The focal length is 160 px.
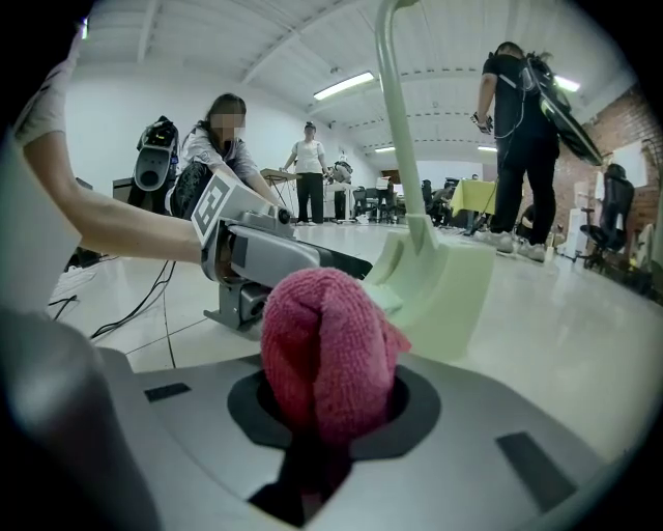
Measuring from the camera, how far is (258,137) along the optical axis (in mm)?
2253

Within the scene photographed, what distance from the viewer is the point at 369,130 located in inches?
154.22

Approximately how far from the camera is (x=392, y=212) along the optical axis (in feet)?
13.773

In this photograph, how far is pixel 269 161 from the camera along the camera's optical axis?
2.598 meters

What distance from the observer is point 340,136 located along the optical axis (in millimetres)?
3986

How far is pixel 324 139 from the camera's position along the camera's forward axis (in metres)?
3.601

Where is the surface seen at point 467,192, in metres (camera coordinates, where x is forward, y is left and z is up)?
(1.542, -1.688, 0.926)

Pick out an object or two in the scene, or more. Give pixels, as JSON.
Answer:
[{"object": "cloth", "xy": [325, 354]}, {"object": "holder", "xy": [440, 301]}]

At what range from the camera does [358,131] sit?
403.1 cm

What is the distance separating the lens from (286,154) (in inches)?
112.15
